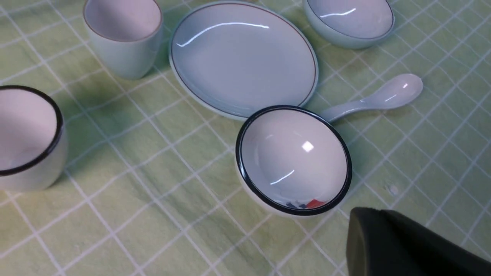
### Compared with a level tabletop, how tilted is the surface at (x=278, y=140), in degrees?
33

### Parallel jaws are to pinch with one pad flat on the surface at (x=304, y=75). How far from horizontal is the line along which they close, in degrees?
69

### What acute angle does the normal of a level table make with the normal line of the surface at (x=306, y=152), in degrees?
37

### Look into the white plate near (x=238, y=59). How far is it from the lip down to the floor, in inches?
0.5

